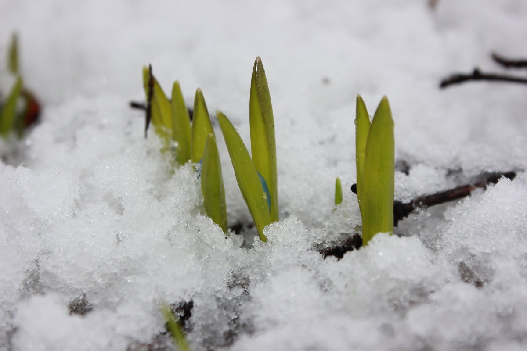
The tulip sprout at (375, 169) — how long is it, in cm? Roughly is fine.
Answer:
5
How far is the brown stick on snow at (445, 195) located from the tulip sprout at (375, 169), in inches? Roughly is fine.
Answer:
2
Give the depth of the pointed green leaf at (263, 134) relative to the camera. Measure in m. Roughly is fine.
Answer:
0.16
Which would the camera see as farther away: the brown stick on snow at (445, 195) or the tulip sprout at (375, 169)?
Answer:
brown stick on snow
